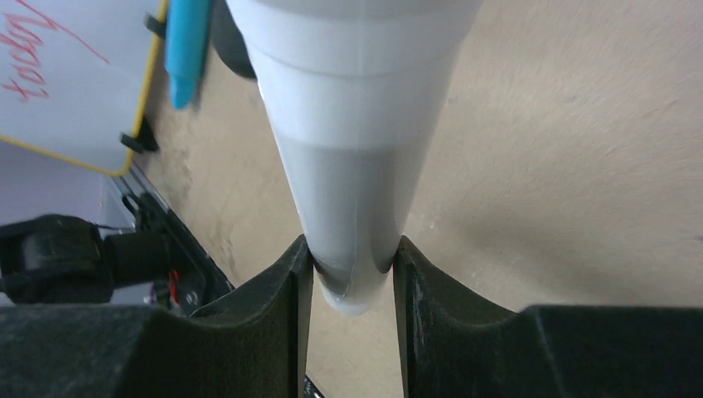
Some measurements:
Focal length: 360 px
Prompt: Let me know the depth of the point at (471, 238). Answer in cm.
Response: 19.0 centimetres

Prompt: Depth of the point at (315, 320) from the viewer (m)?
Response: 0.281 metres

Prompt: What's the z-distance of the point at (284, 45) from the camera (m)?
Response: 0.048 metres

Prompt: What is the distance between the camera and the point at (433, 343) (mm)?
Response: 71 millimetres

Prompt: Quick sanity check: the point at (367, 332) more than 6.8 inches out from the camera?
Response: Yes

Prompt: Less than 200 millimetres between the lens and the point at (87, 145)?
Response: No

